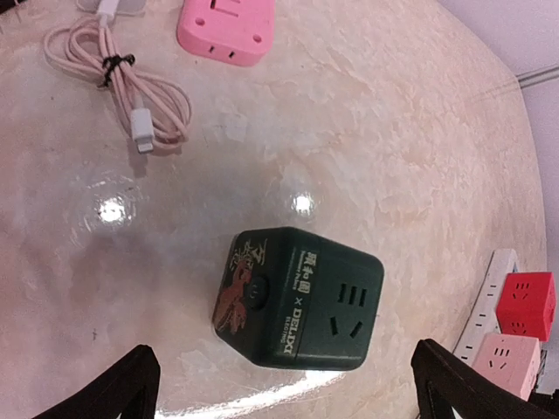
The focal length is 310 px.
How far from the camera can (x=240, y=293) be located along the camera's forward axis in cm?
12.8

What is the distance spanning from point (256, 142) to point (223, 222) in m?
0.05

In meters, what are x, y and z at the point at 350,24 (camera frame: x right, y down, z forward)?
(0.062, -0.164, 0.235)

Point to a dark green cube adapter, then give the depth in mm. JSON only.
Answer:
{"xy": [301, 301], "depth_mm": 111}

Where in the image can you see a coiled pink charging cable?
[132,83]

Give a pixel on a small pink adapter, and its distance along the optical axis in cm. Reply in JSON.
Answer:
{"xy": [225, 30], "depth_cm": 15.4}

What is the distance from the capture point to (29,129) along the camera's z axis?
112 millimetres

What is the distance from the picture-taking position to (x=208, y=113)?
16.2 cm

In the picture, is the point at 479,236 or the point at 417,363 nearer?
the point at 417,363

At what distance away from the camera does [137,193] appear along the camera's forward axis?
0.457ft

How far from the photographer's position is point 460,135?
312 mm

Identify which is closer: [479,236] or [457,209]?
[457,209]

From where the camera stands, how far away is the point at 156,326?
0.448 ft

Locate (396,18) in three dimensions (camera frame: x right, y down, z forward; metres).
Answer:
(0.127, -0.210, 0.278)

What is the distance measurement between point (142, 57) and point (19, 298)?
0.14m

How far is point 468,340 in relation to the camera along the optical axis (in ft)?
0.87

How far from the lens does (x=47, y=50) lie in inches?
4.47

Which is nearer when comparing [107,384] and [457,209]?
[107,384]

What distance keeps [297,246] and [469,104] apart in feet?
1.22
